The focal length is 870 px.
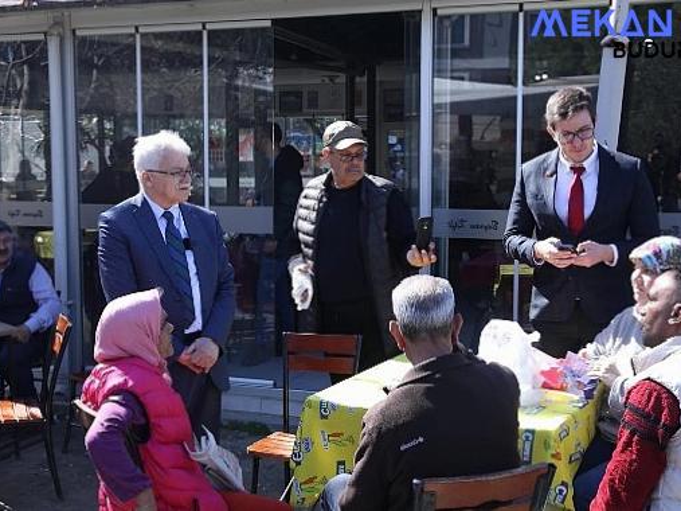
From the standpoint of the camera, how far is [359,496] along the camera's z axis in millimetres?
2324

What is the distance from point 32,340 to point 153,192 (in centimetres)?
242

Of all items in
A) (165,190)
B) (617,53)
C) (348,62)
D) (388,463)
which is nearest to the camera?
(388,463)

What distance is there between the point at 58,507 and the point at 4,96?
3.40 m

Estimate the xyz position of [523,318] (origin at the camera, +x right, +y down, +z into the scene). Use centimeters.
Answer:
(114, 39, 543)

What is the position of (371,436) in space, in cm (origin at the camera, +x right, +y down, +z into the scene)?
(8, 48, 229)

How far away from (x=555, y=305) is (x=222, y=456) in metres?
1.60

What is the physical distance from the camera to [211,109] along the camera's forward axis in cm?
599

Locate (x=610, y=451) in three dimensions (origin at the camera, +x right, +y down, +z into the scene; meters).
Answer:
(0.97, 0.70, 3.14)

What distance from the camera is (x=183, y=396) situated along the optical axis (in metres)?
3.47

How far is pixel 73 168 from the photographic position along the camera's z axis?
6191mm

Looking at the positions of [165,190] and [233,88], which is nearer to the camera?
[165,190]

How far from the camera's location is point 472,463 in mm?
2266

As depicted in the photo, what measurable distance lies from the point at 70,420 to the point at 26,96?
8.31 feet

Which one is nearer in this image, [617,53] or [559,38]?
[617,53]

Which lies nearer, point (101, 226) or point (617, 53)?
point (101, 226)

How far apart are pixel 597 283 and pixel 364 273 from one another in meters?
1.11

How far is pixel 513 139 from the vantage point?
19.0 ft

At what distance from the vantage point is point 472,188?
5686 mm

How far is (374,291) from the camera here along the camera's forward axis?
4.19 meters

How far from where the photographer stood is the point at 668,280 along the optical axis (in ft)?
8.19

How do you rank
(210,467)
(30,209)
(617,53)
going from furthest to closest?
(30,209)
(617,53)
(210,467)

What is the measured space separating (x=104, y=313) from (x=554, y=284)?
1.93m
